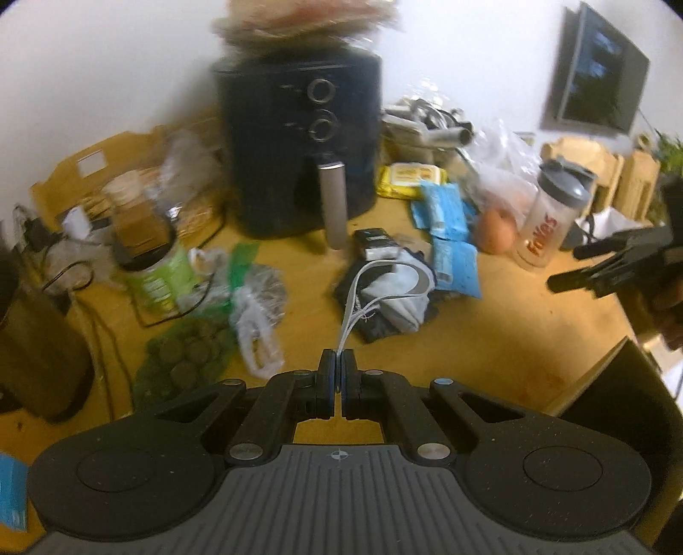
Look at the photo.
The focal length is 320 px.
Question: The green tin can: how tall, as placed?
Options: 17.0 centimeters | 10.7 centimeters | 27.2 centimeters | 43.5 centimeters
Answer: 10.7 centimeters

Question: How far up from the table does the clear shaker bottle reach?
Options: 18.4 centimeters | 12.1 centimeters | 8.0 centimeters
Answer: 18.4 centimeters

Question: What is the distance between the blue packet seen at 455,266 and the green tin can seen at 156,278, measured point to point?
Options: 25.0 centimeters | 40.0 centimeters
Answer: 40.0 centimeters

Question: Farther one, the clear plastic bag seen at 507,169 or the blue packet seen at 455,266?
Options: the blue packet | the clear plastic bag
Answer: the clear plastic bag

